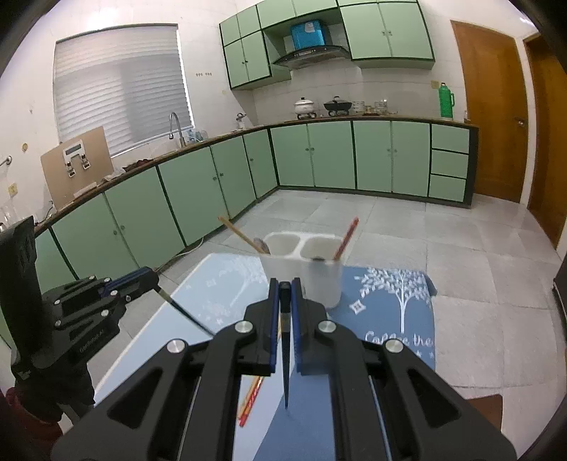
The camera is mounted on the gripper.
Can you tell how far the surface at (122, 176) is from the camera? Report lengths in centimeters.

It's 108.5 cm away.

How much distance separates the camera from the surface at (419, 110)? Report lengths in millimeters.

Estimated at 1727 mm.

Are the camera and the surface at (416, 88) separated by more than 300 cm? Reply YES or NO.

NO.

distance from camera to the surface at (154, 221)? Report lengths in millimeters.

That's 1349 mm.

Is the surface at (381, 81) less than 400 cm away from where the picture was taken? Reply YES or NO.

YES.

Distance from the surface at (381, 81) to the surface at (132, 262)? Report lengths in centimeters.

It's about 284.8 cm.

